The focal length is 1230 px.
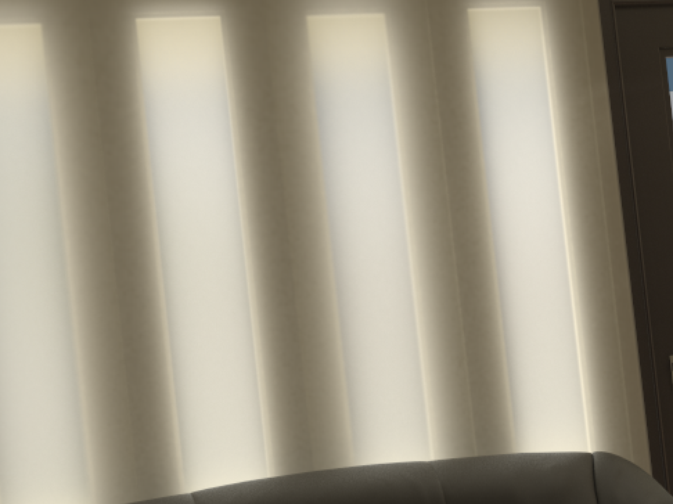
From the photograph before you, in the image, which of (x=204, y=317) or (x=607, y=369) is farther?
(x=607, y=369)

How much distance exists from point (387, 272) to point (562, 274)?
24.4 inches

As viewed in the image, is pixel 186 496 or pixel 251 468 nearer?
pixel 186 496

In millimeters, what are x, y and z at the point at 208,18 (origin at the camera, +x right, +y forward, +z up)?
(-404, 3994, 738)

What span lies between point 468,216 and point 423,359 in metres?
0.50

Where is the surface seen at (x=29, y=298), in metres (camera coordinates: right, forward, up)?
(-0.93, 3.78, -0.14)

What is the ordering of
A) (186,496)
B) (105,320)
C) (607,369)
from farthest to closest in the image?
(607,369), (105,320), (186,496)

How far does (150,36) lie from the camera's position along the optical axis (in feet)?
13.0

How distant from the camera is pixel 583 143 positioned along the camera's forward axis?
422 cm

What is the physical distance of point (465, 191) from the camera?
411 cm

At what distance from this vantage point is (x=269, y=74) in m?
4.02

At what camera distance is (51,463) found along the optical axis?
3.74 metres

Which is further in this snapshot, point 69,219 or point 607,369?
point 607,369

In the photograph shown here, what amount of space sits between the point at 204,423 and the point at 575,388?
49.4 inches

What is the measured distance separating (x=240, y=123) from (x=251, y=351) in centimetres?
72

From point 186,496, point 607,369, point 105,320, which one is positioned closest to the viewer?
point 186,496

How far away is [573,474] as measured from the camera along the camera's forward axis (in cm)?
374

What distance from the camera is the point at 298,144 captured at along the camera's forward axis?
4.01 m

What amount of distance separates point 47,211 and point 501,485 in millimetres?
1612

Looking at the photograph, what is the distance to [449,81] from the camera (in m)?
4.14

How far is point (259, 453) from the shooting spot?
3.87m

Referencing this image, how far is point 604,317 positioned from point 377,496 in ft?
3.67

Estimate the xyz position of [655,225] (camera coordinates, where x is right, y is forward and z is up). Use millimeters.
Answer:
(1126, 4288, 96)
